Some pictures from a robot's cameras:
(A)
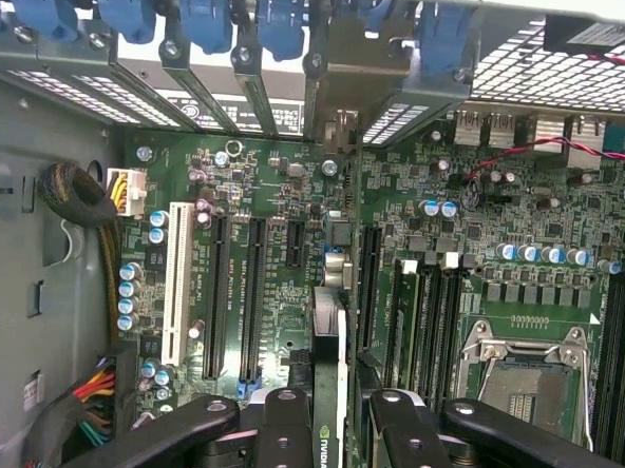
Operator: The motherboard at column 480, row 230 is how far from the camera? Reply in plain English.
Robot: The scene depth at the motherboard at column 480, row 230 is 23.1 cm.
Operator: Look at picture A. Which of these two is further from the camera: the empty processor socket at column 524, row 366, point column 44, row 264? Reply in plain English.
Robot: Of the pair the empty processor socket at column 524, row 366 and point column 44, row 264, the one farther out is the empty processor socket at column 524, row 366.
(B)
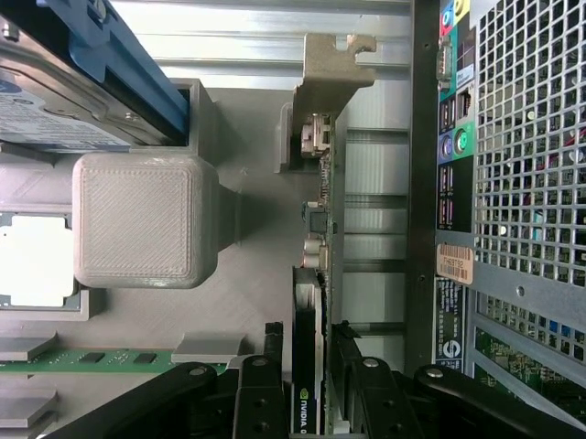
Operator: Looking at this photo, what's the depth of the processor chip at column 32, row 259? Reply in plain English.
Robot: The range from the camera to the processor chip at column 32, row 259 is 19.5 cm.
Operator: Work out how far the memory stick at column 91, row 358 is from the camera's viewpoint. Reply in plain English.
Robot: The depth of the memory stick at column 91, row 358 is 19.9 cm.
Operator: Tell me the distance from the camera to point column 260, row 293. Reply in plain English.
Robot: Point column 260, row 293 lies at roughly 21.7 cm from the camera.
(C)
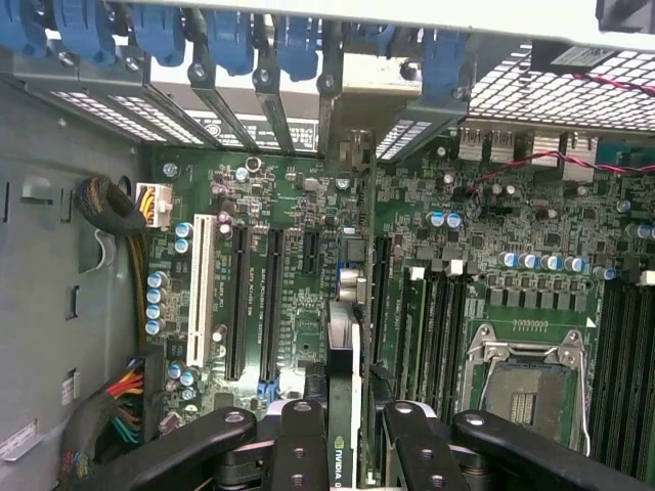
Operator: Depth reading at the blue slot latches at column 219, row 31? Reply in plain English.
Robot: The blue slot latches at column 219, row 31 appear at a camera distance of 11.0 cm.
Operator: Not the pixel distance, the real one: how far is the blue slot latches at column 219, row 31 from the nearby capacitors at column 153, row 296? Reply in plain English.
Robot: The blue slot latches at column 219, row 31 and the nearby capacitors at column 153, row 296 are 16.3 cm apart.
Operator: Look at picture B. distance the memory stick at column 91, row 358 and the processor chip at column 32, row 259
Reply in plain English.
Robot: The actual distance between the memory stick at column 91, row 358 and the processor chip at column 32, row 259 is close to 6.3 cm.
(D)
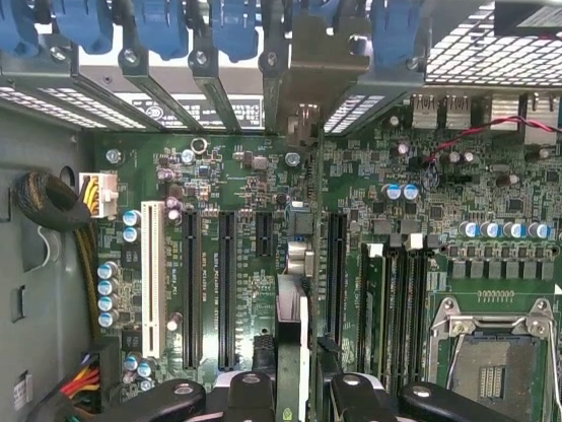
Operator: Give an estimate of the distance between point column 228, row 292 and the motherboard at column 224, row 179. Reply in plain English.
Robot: Straight-line distance, point column 228, row 292 to the motherboard at column 224, row 179: 6.5 cm.
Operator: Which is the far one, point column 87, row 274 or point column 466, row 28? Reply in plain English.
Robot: Of the pair point column 87, row 274 and point column 466, row 28, the one farther out is point column 87, row 274.
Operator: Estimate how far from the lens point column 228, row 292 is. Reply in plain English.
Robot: Along the camera's viewing axis, point column 228, row 292 is 22.7 cm out.
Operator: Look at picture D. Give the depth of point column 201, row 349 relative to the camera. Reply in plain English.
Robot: As far as I can tell, point column 201, row 349 is 22.7 cm from the camera.
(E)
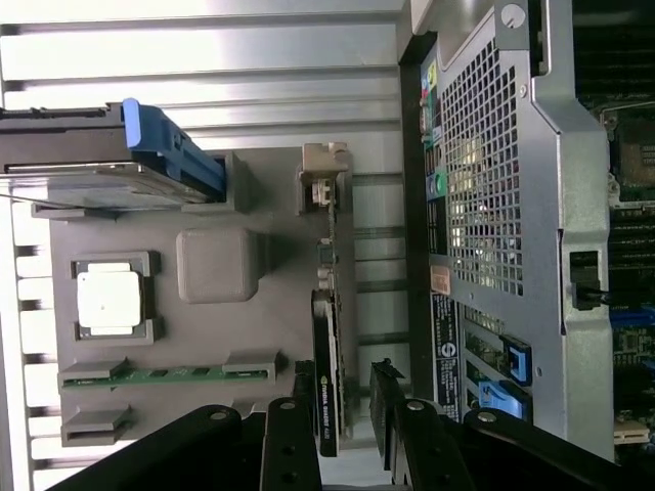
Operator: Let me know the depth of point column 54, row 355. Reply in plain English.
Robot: The distance between the lens and point column 54, row 355 is 29.8 cm.
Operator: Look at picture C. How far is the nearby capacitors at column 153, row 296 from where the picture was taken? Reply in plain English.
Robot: Along the camera's viewing axis, the nearby capacitors at column 153, row 296 are 22.9 cm out.
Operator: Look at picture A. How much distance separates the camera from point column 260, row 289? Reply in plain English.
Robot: The camera sees point column 260, row 289 at a depth of 22.9 cm.
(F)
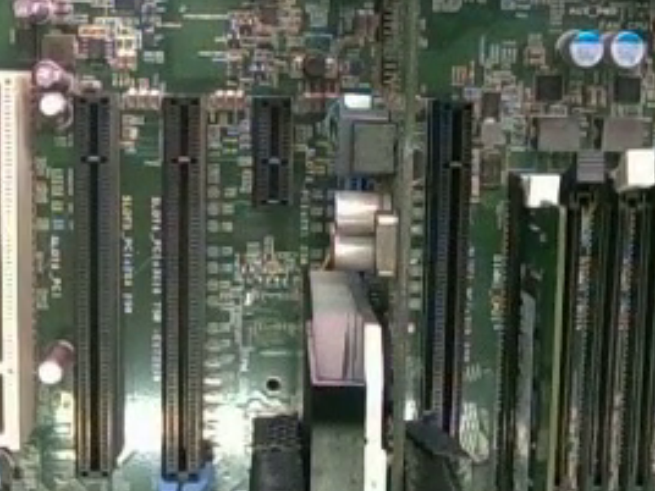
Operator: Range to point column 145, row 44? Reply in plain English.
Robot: The camera is separated from point column 145, row 44 by 21.9 cm.
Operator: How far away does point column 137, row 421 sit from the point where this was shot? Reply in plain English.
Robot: The camera is separated from point column 137, row 421 by 23.4 cm.
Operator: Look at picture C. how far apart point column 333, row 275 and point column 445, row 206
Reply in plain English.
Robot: A straight line from point column 333, row 275 to point column 445, row 206 would be 7.8 cm long.
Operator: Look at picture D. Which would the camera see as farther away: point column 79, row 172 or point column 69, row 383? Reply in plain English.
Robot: Looking at point column 79, row 172 and point column 69, row 383, the one further back is point column 79, row 172.
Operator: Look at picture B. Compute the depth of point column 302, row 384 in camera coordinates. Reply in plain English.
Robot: Along the camera's viewing axis, point column 302, row 384 is 14.3 cm out.
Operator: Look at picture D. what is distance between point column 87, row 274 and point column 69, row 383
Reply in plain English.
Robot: Point column 87, row 274 and point column 69, row 383 sit about 5.8 cm from each other.
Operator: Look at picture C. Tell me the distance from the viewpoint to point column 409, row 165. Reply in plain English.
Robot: Measured from the camera, point column 409, row 165 is 23.7 cm away.
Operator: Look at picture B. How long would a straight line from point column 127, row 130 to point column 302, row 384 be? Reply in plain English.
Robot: The Euclidean distance from point column 127, row 130 to point column 302, row 384 measures 12.5 cm.
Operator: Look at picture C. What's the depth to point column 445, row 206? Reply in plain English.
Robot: As far as I can tell, point column 445, row 206 is 23.8 cm from the camera.
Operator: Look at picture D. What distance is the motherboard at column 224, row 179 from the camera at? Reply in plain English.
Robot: The motherboard at column 224, row 179 appears at a camera distance of 22.6 cm.
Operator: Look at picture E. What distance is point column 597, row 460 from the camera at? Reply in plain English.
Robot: The depth of point column 597, row 460 is 8.1 cm.
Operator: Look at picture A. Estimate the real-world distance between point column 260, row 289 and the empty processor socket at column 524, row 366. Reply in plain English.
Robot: Straight-line distance, point column 260, row 289 to the empty processor socket at column 524, row 366: 15.6 cm.
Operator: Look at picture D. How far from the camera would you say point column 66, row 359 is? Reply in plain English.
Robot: The range from the camera to point column 66, row 359 is 20.3 cm.
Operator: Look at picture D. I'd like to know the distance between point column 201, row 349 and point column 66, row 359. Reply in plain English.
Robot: A straight line from point column 201, row 349 to point column 66, row 359 would be 7.0 cm long.
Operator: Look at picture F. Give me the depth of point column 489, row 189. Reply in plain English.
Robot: Along the camera's viewing axis, point column 489, row 189 is 22.9 cm out.
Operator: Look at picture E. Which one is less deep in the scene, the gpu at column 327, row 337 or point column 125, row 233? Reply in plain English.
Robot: Comparing the gpu at column 327, row 337 and point column 125, row 233, the smaller distance from the camera belongs to the gpu at column 327, row 337.
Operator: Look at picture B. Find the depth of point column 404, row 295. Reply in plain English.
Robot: From where the picture was taken, point column 404, row 295 is about 22.3 cm away.
